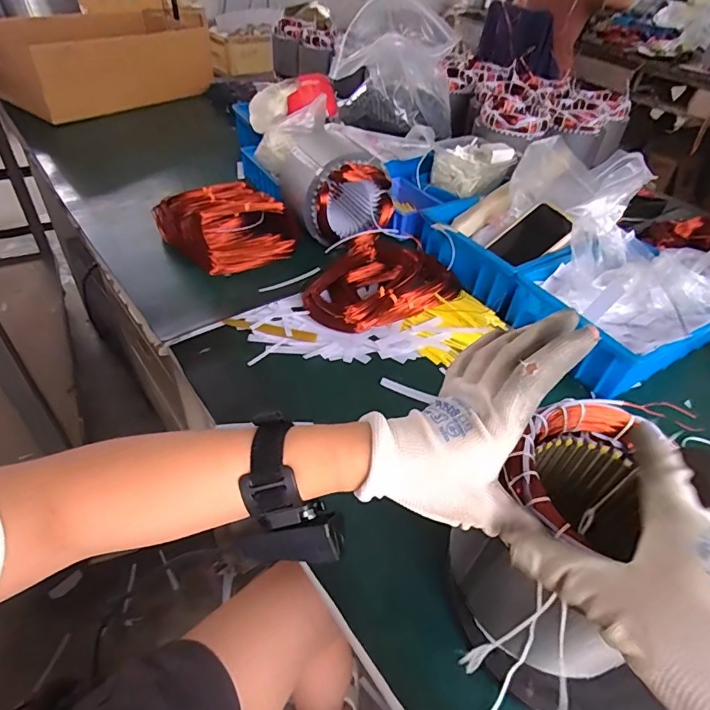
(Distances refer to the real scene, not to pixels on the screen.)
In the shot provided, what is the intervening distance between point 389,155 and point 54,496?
2.516 ft

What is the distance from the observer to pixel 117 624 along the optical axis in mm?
1049

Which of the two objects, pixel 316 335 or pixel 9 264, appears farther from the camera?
pixel 9 264

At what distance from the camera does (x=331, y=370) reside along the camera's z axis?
24.33 inches

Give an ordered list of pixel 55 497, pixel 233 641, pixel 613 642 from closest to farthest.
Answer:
pixel 613 642
pixel 55 497
pixel 233 641

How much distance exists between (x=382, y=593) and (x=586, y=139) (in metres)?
1.034

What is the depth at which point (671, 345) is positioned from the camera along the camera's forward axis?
0.562m

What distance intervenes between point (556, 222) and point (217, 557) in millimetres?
1072

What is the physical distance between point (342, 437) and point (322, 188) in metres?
0.515

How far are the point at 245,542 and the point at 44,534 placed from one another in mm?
986

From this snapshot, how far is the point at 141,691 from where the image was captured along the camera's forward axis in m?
0.490

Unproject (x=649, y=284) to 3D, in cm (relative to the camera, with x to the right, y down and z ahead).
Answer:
(40.0, -9.6, 63.2)

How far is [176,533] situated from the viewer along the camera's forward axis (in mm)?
322

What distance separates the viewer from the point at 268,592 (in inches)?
24.92

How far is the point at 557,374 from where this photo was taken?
0.876ft

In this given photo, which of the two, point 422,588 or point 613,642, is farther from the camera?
point 422,588

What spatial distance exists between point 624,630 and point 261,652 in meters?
0.530

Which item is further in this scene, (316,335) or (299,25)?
(299,25)

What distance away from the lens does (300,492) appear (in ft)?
0.993

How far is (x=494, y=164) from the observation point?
0.889m

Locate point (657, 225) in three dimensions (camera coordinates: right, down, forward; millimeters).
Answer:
(640, -274, 986)

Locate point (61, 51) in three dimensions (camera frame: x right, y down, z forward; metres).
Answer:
(-0.673, -0.695, 1.066)

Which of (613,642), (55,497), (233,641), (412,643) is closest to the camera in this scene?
(613,642)
